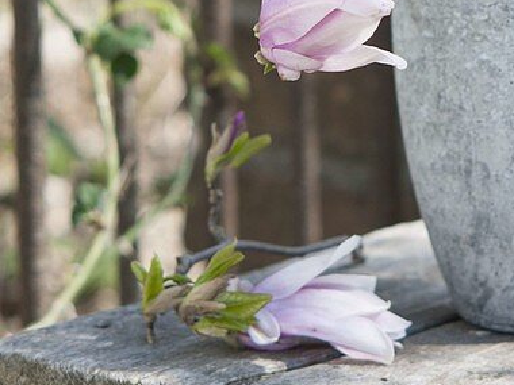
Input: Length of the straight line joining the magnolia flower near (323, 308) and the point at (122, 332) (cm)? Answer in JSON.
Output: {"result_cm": 13.1}
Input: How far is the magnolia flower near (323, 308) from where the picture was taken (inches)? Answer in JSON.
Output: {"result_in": 71.0}
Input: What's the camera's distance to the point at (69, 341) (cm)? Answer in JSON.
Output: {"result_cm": 183.9}
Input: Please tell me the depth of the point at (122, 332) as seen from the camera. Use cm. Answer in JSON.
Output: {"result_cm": 185.6}
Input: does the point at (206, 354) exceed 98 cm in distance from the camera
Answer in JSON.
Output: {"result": true}
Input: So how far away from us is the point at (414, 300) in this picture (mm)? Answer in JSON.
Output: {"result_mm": 1924}
